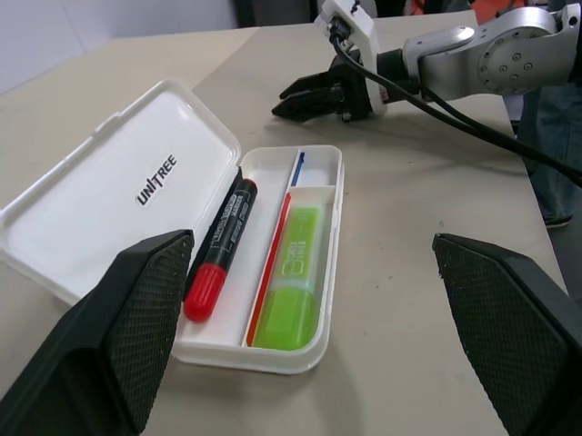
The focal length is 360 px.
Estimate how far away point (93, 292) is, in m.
0.07
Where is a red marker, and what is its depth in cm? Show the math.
Pixel: (222, 249)
Opposite edges: (209, 245), (233, 254)
Size in pixels = √((233 − 209)² + (254 − 245)²) = 26 px
Real size ≈ 1.6 cm
Distance from the camera = focal length × real size ÷ size in pixels = 360 × 1.6 ÷ 26 = 22.2 cm
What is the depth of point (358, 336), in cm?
19.4
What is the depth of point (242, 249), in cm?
25.6
